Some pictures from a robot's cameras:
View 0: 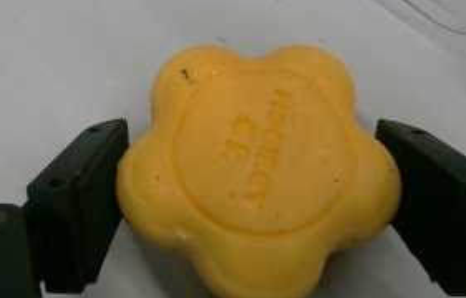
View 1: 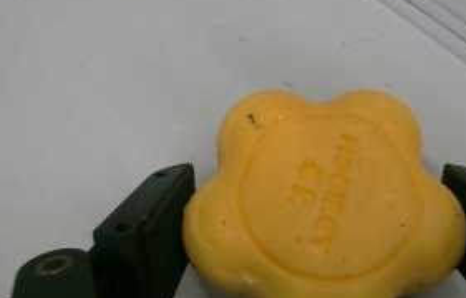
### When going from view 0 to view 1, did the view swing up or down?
up

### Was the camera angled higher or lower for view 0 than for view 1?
lower

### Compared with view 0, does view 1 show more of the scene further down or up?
up

